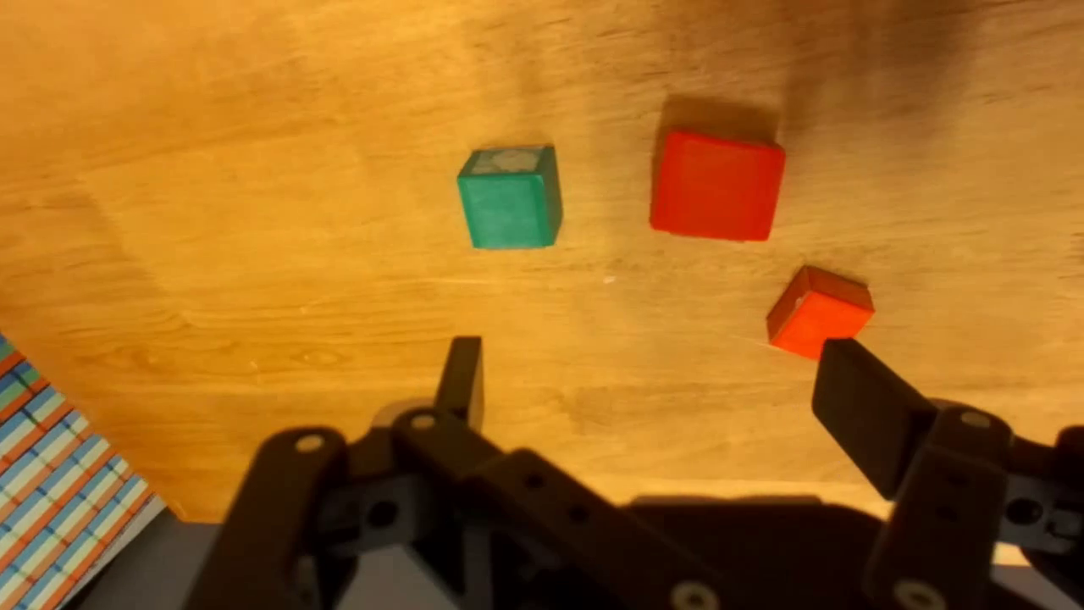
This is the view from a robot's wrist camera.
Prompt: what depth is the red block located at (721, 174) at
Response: 206 millimeters

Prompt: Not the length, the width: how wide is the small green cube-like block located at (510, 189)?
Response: 38 millimeters

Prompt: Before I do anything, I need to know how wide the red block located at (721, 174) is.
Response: 40 millimeters

